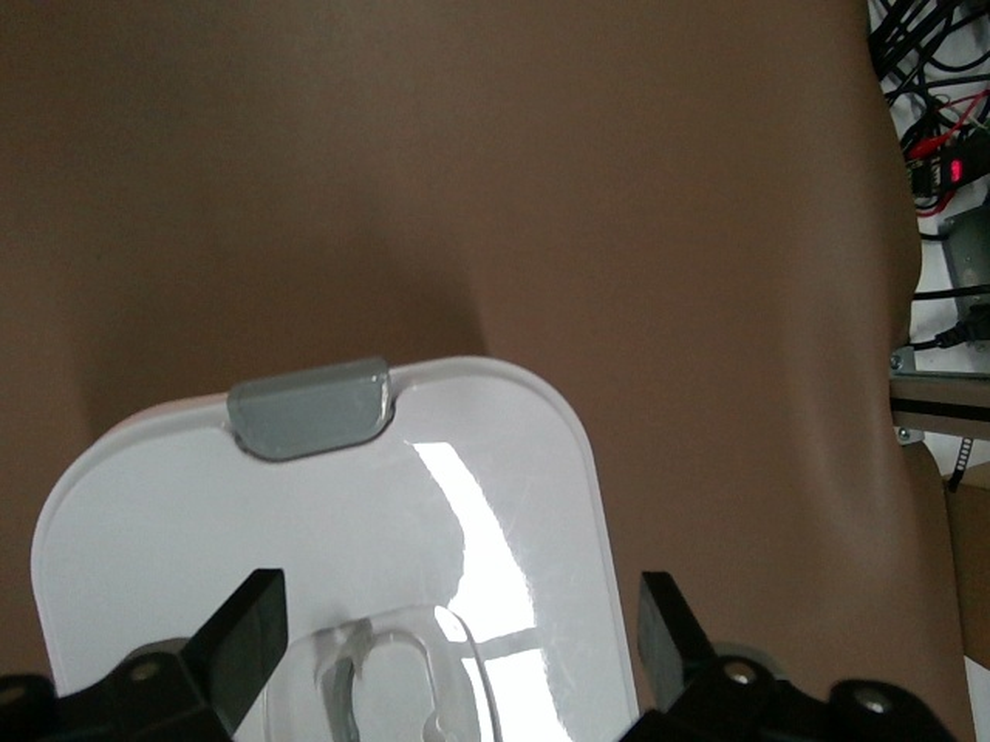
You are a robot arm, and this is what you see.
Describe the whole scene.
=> A glossy white lid with a grey clip sits on a plain brown surface, with two black gripper fingers reaching in from the bottom of the view. Along the right side, past the edge of the brown surface, there are tangled black and red cables, some electronics and a metal bar.
Estimate how much forward motion is left before the fingertips draw level with the spot at <389, 680>. In mm, please. Digits only.
=> 86
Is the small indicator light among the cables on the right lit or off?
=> The small indicator light is lit and glowing red.
Tell me how far the end effector's fingertips are from the lid at <187, 512>. In mm, please. Digits only.
=> 138
Which way is the spot at <389, 680>, left or right of the gripper jaws?
=> left
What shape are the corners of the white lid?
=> The corners of the white lid are rounded.
